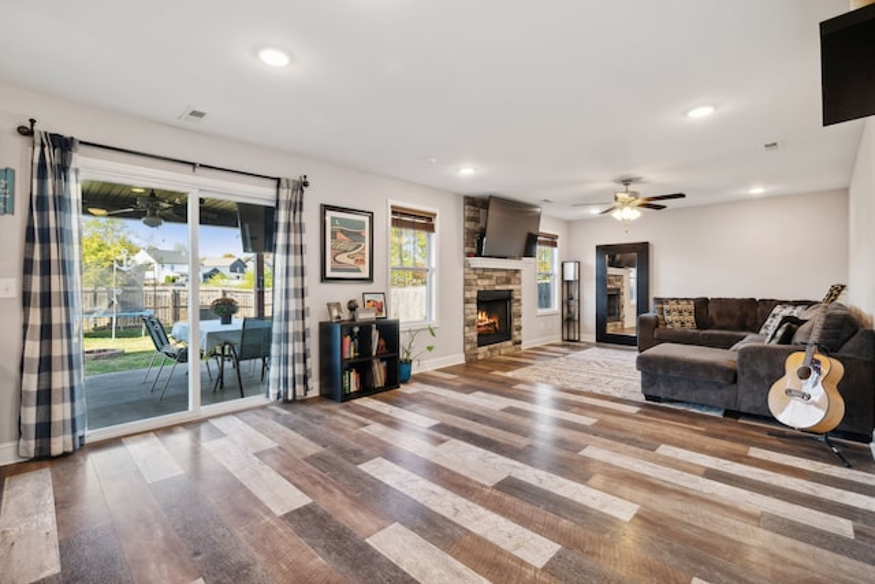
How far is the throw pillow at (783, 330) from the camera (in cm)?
371.1
